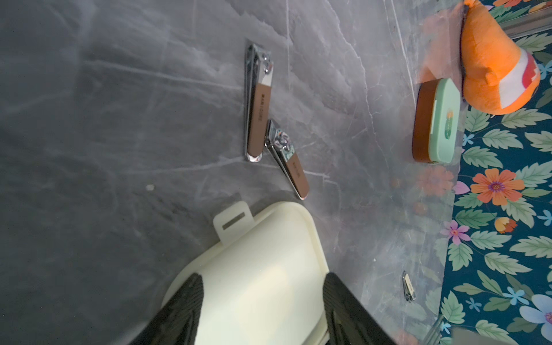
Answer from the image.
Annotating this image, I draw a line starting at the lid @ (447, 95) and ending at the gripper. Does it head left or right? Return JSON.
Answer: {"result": "left"}
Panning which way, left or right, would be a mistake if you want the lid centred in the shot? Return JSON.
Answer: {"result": "left"}
